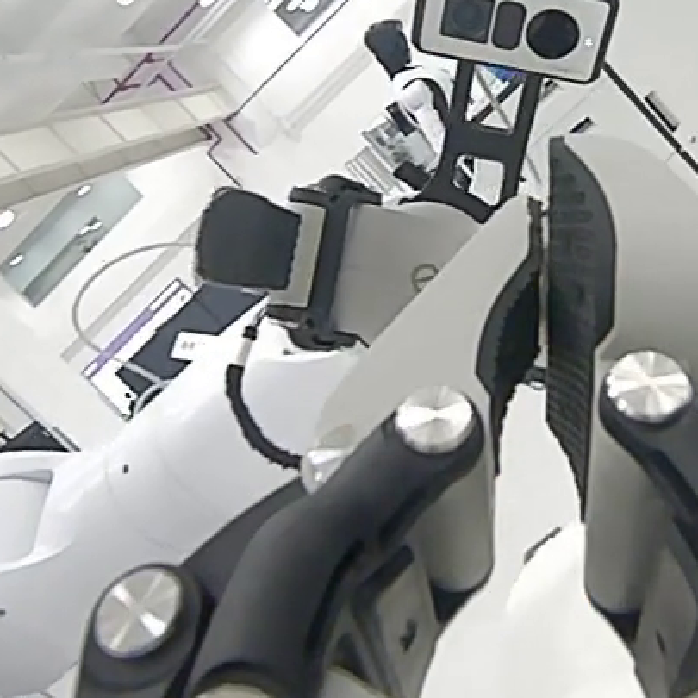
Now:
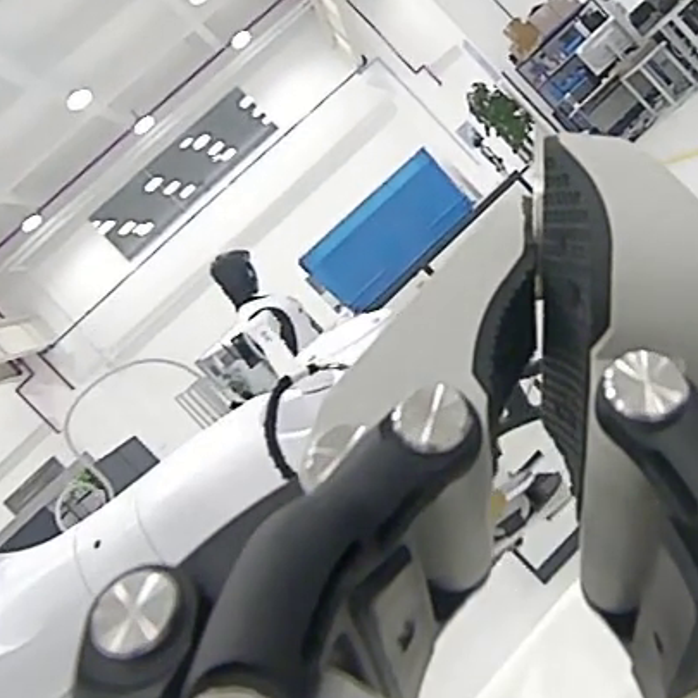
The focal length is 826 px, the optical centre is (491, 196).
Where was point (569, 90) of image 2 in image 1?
out of view
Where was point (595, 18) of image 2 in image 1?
out of view
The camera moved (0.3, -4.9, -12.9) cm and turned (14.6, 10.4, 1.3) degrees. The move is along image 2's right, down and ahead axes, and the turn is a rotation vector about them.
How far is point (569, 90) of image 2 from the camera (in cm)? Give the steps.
Match in image 1: out of view, so can't triangulate
Depth by eye: about 648.5 cm
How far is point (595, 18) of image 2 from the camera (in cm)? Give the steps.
Match in image 1: out of view, so can't triangulate
Depth by eye: about 652.0 cm
